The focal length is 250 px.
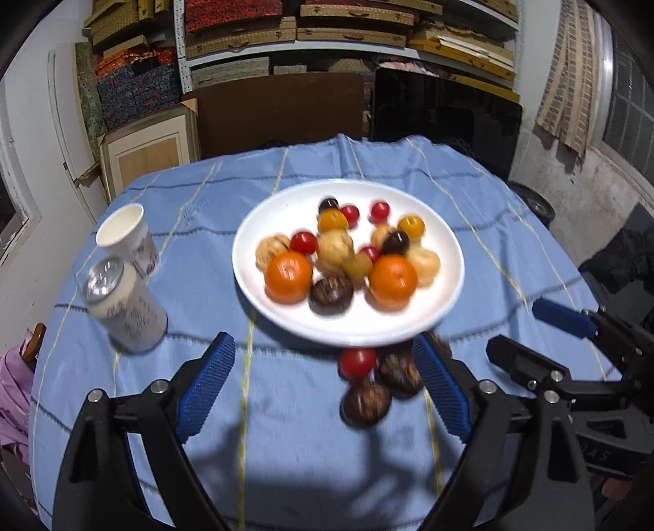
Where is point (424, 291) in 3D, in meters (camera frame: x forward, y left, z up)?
(0.251, -0.107, -0.024)

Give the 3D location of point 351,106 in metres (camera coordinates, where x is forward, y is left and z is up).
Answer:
(1.045, -0.140, 0.801)

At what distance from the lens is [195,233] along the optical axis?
0.329 metres

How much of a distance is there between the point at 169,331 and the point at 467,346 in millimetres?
309

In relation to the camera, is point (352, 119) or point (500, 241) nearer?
point (500, 241)

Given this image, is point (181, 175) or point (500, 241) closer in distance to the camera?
point (500, 241)

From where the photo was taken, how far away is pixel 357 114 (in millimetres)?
1078

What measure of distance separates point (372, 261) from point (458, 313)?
11.3 centimetres

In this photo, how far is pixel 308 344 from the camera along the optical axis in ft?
0.729

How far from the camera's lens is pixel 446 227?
0.936ft

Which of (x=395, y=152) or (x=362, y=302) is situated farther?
(x=395, y=152)

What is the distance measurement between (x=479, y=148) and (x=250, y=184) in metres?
1.716

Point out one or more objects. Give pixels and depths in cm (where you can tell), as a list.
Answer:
- drink can (125, 311): 16.5 cm
- red tomato (357, 362): 18.7 cm
- white plate (262, 282)
- paper cup (128, 237): 21.3 cm

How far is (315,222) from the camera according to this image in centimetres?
33.3

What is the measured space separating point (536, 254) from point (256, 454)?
44.7 centimetres

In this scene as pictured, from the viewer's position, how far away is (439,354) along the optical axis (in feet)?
0.299

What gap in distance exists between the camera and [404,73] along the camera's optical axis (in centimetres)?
86.4

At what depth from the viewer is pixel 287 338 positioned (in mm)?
226
